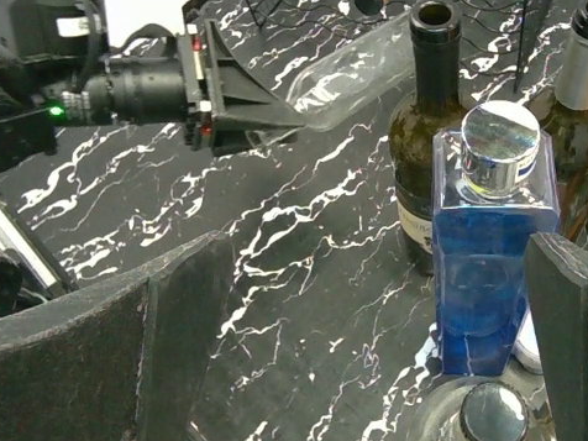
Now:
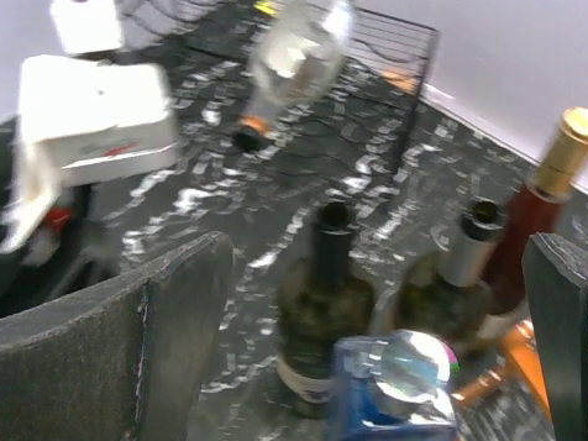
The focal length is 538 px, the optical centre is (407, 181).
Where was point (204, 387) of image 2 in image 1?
[335, 244]
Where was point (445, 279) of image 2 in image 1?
[562, 103]
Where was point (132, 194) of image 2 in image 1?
[276, 78]
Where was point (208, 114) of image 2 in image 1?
[343, 5]
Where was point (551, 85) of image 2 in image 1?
out of view
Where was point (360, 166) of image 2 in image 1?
[489, 46]
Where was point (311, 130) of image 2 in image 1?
hidden
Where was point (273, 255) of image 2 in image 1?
hidden
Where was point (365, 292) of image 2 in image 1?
hidden
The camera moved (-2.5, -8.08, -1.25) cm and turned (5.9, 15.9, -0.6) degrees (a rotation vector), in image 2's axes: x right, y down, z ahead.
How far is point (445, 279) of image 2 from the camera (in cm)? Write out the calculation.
Match in image 1: (562, 103)
Lens distortion: small
With the camera's turn undone = (562, 103) rotated by (-5.9, -15.9, 0.6) degrees = (408, 162)
Parallax in y = 162 − 279 = -117 px
Pixels from centre = 162 − 181 = -19 px
Depth = (focal length × move down − pixels from centre × move ahead) ÷ parallax = (538 × (-8.08) − (-19) × (-1.25)) ÷ (-117) = (-4347.04 − 23.75) ÷ (-117) = -4370.79 ÷ (-117) = 37.4 cm
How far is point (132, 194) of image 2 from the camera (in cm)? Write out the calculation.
Match in image 1: (276, 78)
Lens distortion: small
With the camera's turn undone = (276, 78) rotated by (-5.9, -15.9, 0.6) degrees = (106, 124)
Parallax in y = 124 − 194 = -70 px
Pixels from centre = 124 − 181 = -57 px
Depth = (focal length × move down − pixels from centre × move ahead) ÷ parallax = (538 × (-8.08) − (-57) × (-1.25)) ÷ (-70) = (-4347.04 − 71.25) ÷ (-70) = -4418.29 ÷ (-70) = 63.1 cm
